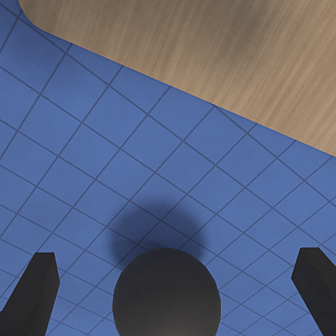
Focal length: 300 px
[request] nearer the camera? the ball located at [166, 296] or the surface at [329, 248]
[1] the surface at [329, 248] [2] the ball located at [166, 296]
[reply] 2
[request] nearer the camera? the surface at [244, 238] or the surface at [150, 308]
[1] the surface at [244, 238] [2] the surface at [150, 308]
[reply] 2
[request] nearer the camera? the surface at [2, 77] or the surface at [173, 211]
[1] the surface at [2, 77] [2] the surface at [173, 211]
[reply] 1
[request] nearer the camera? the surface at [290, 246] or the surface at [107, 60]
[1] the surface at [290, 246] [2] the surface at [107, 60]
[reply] 2
